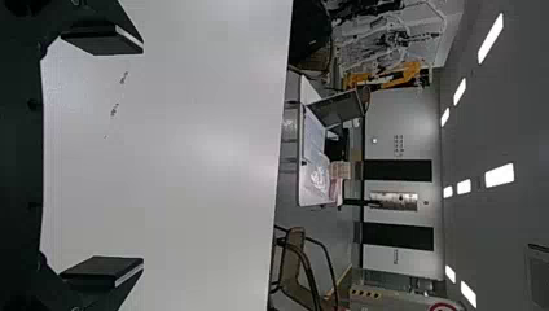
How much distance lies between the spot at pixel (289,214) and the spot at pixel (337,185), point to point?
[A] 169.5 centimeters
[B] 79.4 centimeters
A
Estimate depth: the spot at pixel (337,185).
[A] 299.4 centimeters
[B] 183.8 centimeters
B
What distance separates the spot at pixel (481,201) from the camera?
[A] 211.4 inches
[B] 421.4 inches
A
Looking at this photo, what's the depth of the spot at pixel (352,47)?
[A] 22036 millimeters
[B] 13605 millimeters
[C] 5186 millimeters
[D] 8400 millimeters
C
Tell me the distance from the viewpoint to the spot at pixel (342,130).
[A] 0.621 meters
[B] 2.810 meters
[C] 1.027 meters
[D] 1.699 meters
D
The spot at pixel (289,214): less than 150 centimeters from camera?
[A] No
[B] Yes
A
